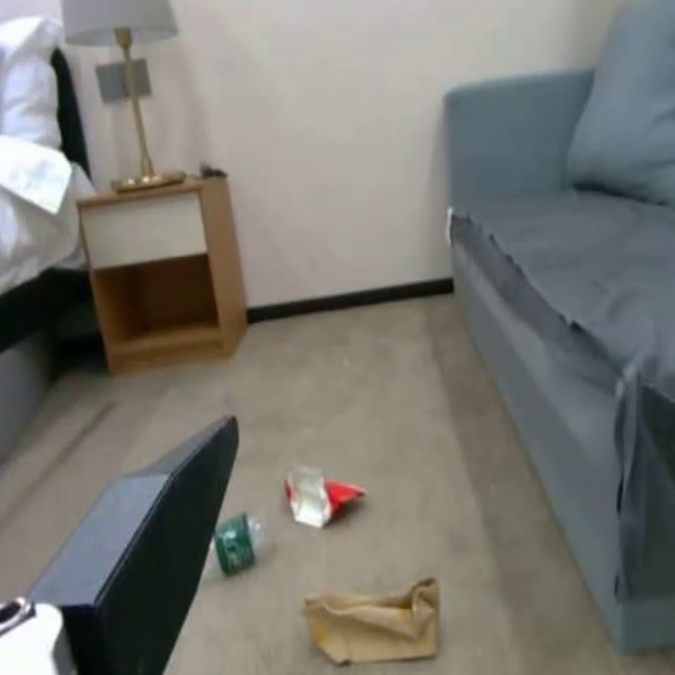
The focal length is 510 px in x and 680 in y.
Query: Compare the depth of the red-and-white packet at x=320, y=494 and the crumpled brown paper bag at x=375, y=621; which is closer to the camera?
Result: The crumpled brown paper bag is closest.
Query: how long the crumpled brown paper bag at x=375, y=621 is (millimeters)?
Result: I'd say 177 mm.
